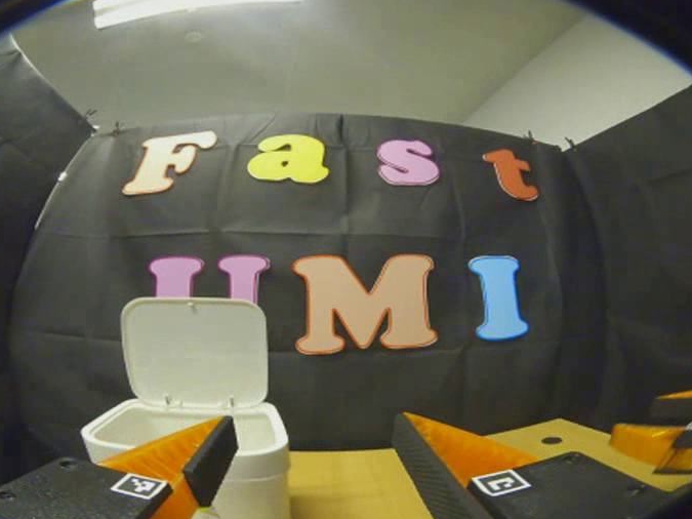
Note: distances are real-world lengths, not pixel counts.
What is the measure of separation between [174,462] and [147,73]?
2230mm

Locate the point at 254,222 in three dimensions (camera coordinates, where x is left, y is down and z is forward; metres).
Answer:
(0.225, -0.109, 0.777)

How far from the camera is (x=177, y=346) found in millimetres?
356

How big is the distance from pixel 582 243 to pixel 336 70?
1.747 metres

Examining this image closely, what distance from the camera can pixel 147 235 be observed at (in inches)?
28.88

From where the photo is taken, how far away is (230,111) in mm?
1772

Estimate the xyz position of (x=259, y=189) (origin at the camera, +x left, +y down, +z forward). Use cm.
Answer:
(22.2, -21.3, 80.9)

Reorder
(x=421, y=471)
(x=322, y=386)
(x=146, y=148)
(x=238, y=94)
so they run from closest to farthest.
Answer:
(x=421, y=471) → (x=322, y=386) → (x=146, y=148) → (x=238, y=94)

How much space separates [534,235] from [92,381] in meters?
1.336

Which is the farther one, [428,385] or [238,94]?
[238,94]

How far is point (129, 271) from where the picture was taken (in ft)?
2.311

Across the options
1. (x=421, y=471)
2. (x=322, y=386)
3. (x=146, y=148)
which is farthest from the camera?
(x=146, y=148)

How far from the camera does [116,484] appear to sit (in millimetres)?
49

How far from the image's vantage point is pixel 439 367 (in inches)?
29.26

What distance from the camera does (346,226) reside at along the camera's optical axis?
2.623 feet

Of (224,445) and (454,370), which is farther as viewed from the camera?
(454,370)

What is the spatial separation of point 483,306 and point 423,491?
771 millimetres

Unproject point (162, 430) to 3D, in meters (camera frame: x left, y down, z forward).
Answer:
(0.246, 0.259, 0.326)

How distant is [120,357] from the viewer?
645mm

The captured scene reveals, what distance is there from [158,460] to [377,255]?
2.385ft

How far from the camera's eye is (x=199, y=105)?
1.711m

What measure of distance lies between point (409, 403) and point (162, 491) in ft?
2.550

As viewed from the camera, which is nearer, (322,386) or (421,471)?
(421,471)
